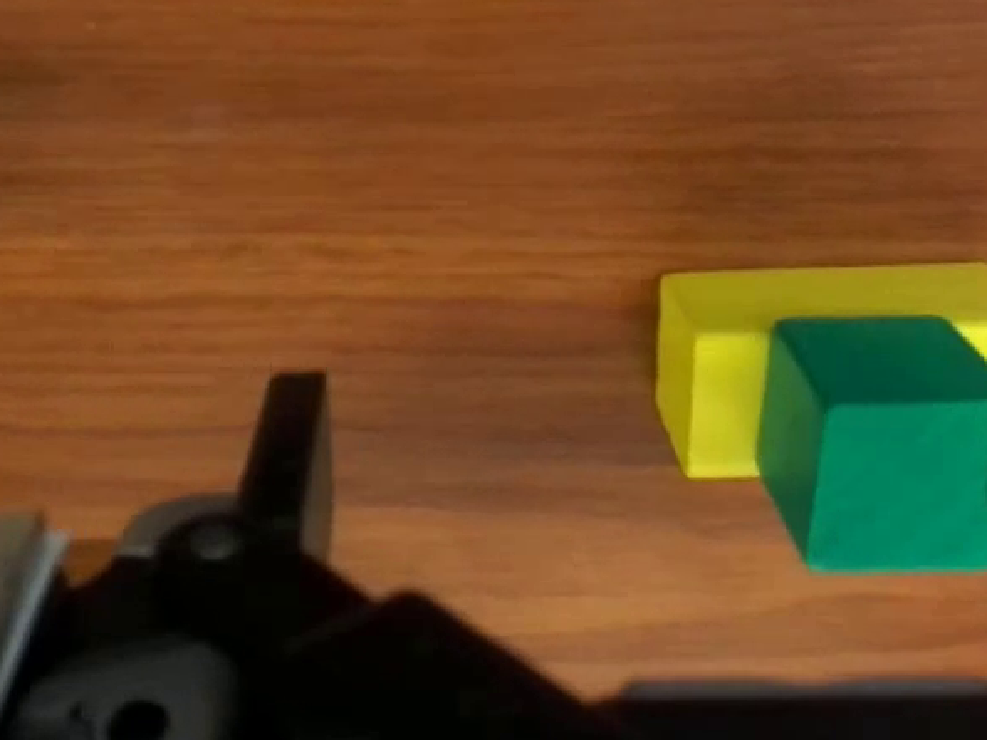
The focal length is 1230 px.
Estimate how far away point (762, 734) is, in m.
0.088
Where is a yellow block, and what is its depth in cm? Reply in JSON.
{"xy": [724, 309], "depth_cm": 21.9}
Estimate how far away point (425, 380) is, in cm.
24.1
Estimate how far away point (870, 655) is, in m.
0.268
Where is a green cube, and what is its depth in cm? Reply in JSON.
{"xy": [882, 388], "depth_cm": 18.5}
